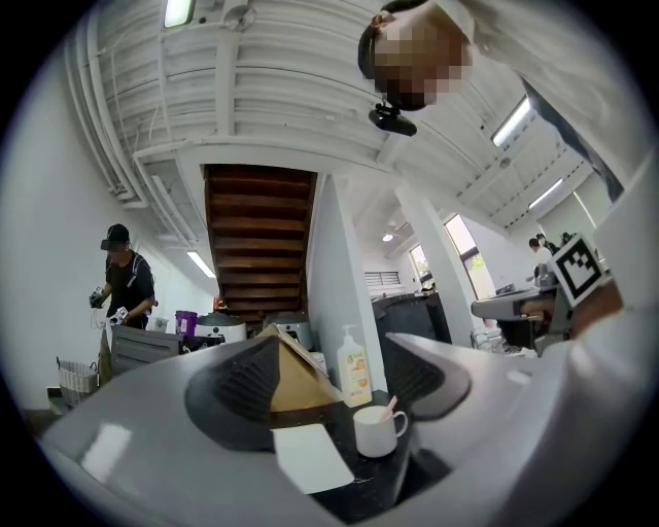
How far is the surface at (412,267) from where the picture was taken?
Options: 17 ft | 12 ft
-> 17 ft
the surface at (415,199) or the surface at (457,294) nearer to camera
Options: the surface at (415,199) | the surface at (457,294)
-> the surface at (457,294)
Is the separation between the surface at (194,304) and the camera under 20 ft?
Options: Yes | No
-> Yes
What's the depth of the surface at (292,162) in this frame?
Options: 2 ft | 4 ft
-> 4 ft
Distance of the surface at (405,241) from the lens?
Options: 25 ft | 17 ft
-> 17 ft
